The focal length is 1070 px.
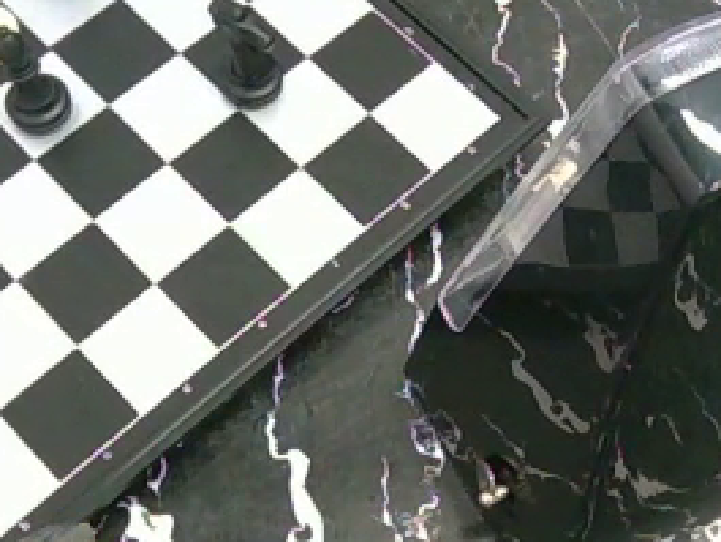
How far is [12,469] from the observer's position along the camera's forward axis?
36.4 centimetres

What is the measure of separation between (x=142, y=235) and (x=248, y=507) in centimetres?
10.8

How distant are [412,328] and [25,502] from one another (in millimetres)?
153

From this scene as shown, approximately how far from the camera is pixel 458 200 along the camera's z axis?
1.348 feet

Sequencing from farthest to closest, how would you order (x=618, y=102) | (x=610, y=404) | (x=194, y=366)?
1. (x=194, y=366)
2. (x=610, y=404)
3. (x=618, y=102)

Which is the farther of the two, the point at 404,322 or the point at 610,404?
the point at 404,322

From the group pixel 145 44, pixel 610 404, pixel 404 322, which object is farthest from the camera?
pixel 145 44

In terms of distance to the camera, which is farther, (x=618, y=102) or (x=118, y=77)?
(x=118, y=77)

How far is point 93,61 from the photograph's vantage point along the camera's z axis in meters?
0.439

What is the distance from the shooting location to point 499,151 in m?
0.421

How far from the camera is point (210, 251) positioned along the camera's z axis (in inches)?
15.75

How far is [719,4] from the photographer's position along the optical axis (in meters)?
0.474

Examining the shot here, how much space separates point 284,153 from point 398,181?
0.045m

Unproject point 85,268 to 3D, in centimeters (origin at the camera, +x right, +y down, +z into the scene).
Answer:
(-9.9, 0.0, 39.8)

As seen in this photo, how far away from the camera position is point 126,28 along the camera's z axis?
0.446 metres

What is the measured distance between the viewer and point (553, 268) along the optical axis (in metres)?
0.259

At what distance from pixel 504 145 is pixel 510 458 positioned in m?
0.141

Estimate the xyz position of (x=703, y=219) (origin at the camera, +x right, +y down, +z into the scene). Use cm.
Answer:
(6.7, -1.0, 20.9)

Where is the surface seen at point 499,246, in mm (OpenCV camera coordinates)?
(37, -6, 284)

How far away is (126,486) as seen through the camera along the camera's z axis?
36.2 cm

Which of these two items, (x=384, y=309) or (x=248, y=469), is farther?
(x=384, y=309)

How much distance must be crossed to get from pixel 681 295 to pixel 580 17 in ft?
0.888

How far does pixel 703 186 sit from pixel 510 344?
0.337 ft
